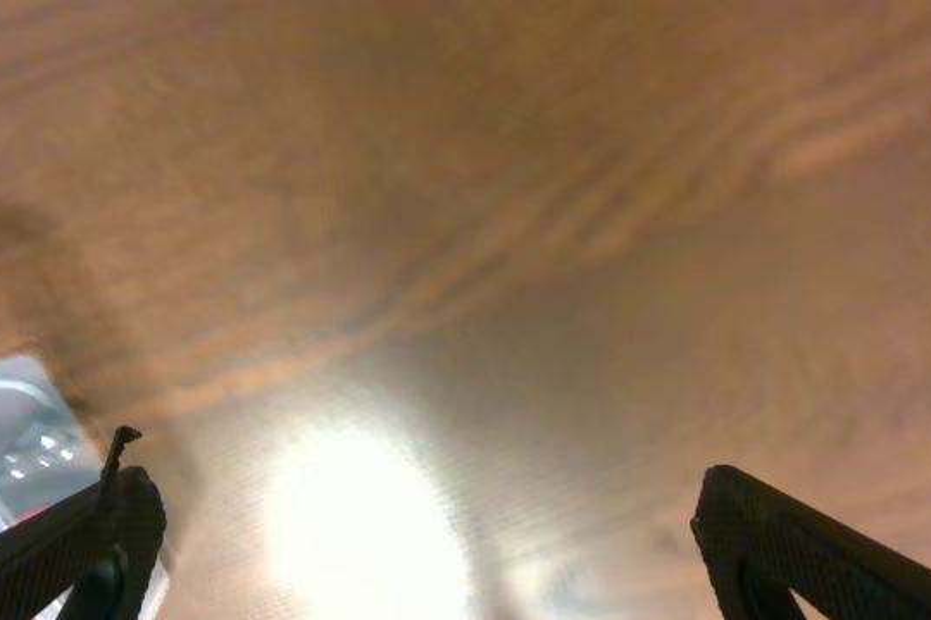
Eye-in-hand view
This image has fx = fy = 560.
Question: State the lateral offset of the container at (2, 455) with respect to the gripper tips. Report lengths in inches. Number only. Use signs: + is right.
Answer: -8.6

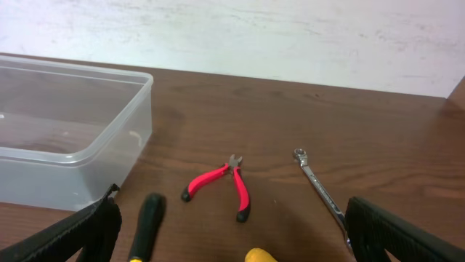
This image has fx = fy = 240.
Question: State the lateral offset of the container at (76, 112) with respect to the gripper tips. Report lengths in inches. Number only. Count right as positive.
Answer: -9.8

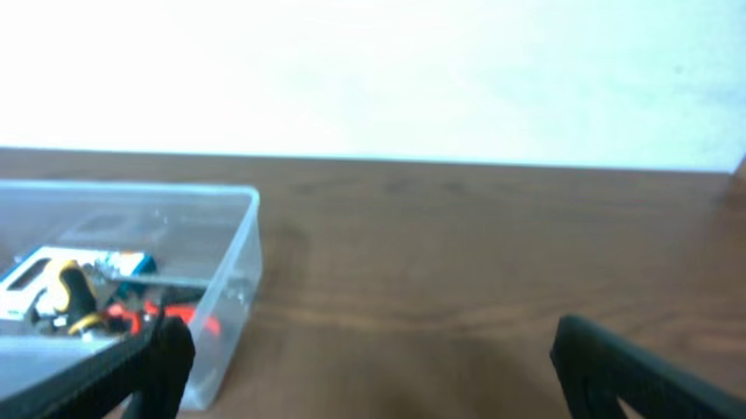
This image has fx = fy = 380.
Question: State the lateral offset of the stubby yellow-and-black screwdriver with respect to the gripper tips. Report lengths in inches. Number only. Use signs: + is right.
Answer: -9.6

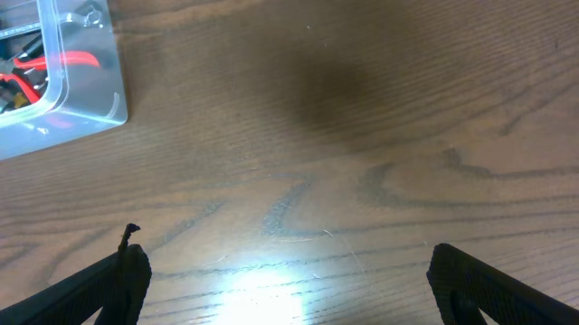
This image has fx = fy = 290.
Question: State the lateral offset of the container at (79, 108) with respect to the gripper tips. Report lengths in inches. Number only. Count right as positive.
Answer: -6.4

